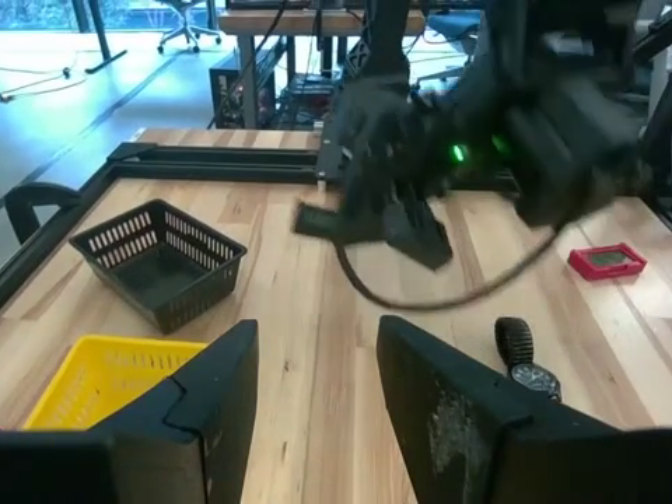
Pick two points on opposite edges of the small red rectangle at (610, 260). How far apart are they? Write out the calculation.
Real size ≈ 6.6 cm
Edge pixels: (572, 266), (640, 257)
Size in pixels = √((640 - 572)² + (266 - 257)²) = 69 px
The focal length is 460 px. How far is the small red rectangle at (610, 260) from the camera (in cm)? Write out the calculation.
Depth = focal length · real size / size in pixels = 460 · 6.6 / 69 = 44.0 cm
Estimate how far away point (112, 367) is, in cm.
35.5
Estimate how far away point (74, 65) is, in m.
4.214
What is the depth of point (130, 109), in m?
3.311
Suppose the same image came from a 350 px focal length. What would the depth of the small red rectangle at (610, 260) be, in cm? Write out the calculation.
Depth = focal length · real size / size in pixels = 350 · 6.6 / 69 = 33.5 cm
